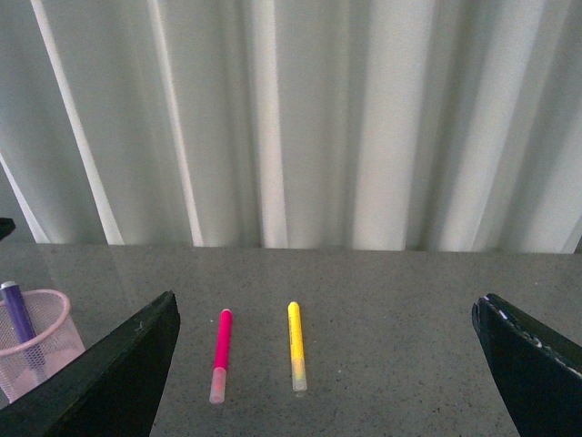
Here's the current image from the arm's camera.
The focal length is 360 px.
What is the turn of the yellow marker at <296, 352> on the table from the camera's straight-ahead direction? approx. 2°
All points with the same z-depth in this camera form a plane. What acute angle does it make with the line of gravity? approx. 28°
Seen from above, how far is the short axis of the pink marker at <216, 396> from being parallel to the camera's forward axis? approx. 87°
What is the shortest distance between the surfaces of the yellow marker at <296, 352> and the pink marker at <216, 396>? approx. 7.4 cm
